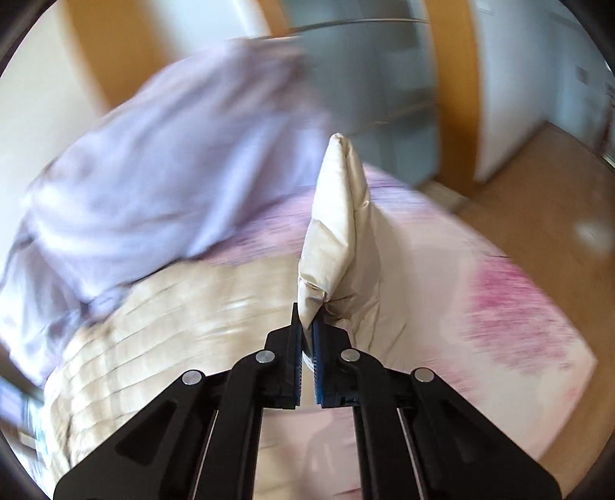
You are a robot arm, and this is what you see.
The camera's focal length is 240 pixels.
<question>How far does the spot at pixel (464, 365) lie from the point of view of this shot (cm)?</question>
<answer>17.1 centimeters</answer>
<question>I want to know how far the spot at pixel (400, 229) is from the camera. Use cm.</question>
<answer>30.5 centimeters</answer>
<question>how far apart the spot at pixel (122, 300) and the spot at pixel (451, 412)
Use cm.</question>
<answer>48.3 centimeters</answer>
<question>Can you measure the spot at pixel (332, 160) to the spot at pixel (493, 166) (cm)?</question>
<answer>148.5 centimeters</answer>
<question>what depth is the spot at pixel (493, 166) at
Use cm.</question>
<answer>102.0 centimeters</answer>
